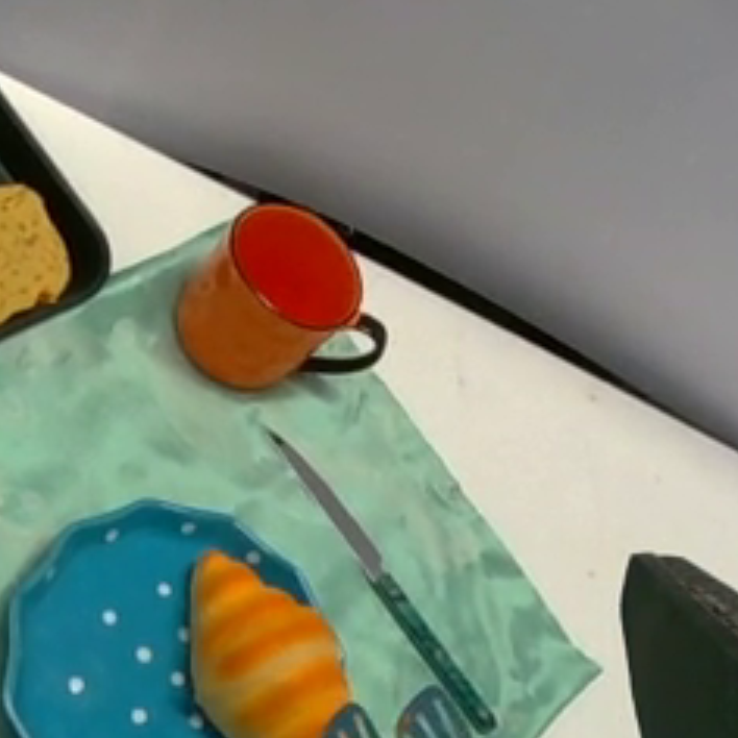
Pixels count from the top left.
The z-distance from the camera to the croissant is 62 centimeters.
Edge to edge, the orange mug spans 11 centimeters.
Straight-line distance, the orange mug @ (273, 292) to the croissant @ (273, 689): 23 centimeters.
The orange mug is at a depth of 71 centimeters.
